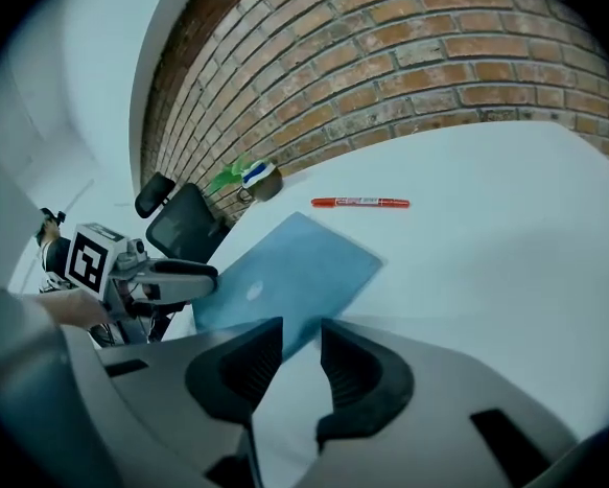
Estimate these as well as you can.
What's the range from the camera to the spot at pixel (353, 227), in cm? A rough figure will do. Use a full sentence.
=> Measured from the camera, the spot at pixel (353, 227) is 17 centimeters away.
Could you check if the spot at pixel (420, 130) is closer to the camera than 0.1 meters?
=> No.
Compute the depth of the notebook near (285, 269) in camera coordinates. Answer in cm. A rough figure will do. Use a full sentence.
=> The notebook near (285, 269) sits 15 centimeters from the camera.
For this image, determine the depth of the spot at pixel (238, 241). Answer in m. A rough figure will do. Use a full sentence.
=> In camera coordinates, the spot at pixel (238, 241) has a depth of 0.32 meters.
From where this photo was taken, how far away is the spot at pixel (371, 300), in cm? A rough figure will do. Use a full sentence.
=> The range from the camera to the spot at pixel (371, 300) is 11 centimeters.
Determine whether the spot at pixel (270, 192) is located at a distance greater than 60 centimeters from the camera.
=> No.
